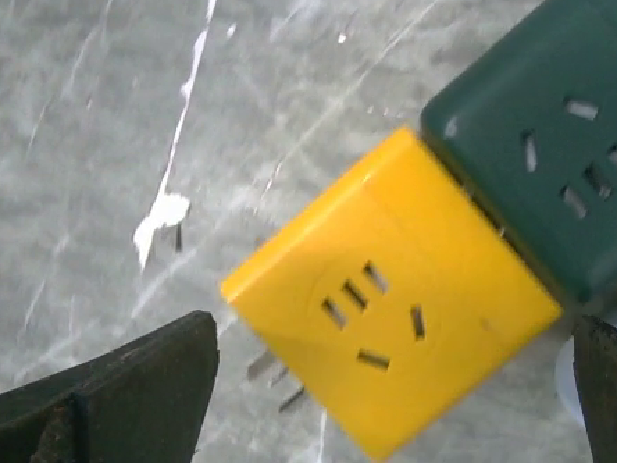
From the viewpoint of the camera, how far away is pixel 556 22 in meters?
0.118

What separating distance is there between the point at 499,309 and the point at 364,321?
32 mm

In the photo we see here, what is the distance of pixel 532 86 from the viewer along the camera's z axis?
0.120m

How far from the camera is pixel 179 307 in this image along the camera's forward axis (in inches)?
9.17

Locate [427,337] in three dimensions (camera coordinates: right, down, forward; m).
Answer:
(0.028, 0.025, 0.139)

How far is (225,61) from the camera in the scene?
0.204 meters

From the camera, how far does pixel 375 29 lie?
18.5 centimetres

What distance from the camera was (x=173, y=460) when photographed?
128 mm

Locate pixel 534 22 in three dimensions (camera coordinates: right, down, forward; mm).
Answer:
(47, -44, 121)

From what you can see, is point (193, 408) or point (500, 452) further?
point (500, 452)

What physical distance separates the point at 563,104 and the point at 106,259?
17.7cm

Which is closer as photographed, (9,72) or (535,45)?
(535,45)

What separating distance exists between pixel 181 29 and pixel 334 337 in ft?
0.390

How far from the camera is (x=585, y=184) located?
0.121 meters

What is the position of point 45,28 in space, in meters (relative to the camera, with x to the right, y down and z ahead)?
(-0.087, -0.068, 0.222)

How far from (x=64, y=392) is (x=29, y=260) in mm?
166

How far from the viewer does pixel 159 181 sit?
22.3 centimetres

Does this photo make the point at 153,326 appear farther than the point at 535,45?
Yes

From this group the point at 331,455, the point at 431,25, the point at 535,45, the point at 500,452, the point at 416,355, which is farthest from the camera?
the point at 331,455

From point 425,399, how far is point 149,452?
0.062 meters

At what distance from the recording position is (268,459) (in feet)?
0.779

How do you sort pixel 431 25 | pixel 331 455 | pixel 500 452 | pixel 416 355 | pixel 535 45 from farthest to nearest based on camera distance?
pixel 331 455, pixel 500 452, pixel 431 25, pixel 416 355, pixel 535 45

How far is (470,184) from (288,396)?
0.419 ft
